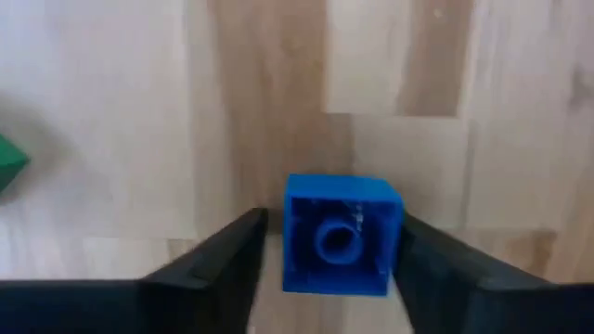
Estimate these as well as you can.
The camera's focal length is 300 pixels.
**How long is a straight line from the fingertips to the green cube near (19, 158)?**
104 mm.

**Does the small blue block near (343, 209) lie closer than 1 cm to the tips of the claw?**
No.

